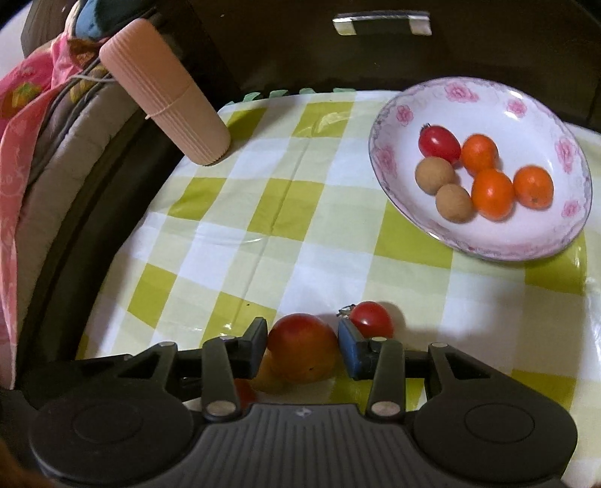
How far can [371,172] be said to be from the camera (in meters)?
0.221

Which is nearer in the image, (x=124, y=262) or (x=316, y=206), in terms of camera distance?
(x=316, y=206)

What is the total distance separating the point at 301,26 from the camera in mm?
219

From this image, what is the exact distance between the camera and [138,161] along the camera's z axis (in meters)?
0.307

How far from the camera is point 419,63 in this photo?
211 millimetres

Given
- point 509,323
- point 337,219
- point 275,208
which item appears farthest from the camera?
point 275,208

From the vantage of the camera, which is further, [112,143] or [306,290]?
[112,143]

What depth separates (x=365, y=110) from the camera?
0.821ft

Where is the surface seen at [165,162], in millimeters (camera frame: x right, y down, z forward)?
(-190, -135, 338)

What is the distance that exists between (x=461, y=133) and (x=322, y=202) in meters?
0.139

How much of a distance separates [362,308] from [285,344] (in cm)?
4.4

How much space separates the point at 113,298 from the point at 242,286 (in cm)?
17.3

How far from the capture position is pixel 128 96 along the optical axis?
0.844 feet

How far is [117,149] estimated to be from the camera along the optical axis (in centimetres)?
27.7

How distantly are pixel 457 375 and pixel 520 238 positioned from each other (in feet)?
0.430

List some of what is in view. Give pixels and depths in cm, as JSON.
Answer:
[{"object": "orange", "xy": [302, 347], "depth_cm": 12.7}]

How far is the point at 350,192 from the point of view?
22.0cm

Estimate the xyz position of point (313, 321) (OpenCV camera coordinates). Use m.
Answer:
(0.005, 0.030, 0.137)
